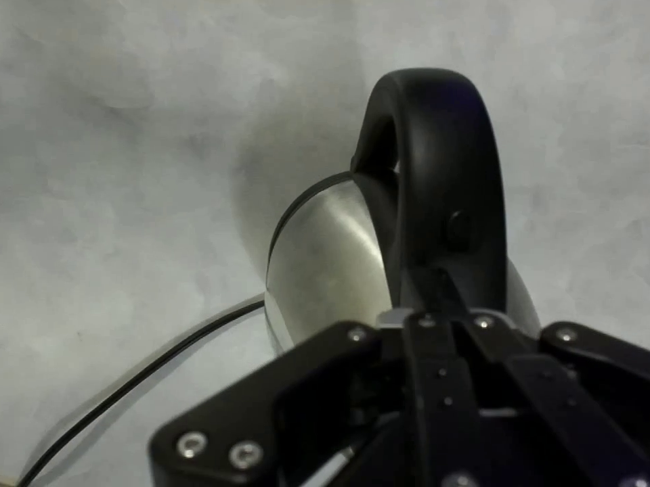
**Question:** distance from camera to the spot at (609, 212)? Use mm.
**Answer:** 423

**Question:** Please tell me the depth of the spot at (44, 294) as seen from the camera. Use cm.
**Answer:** 40.5

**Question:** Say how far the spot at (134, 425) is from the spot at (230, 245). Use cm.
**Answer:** 18.4

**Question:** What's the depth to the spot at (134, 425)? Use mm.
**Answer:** 439

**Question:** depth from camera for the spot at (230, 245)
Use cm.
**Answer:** 40.6

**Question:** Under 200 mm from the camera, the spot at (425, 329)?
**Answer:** yes

